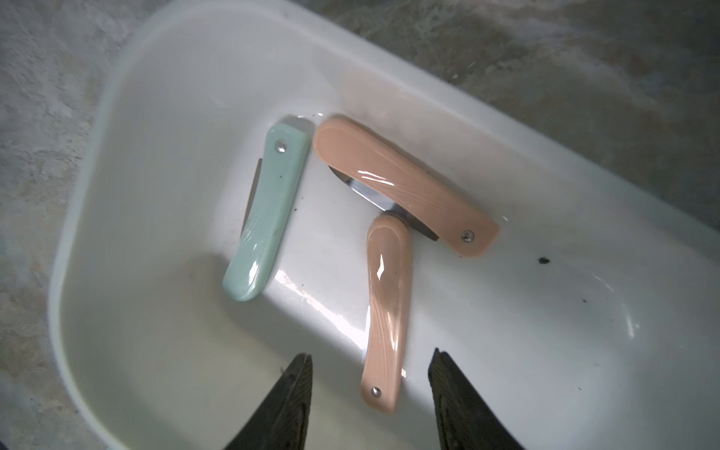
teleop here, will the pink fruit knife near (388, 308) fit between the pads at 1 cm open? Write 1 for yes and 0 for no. 0
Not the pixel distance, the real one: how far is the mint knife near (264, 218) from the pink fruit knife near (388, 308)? 8.0 cm
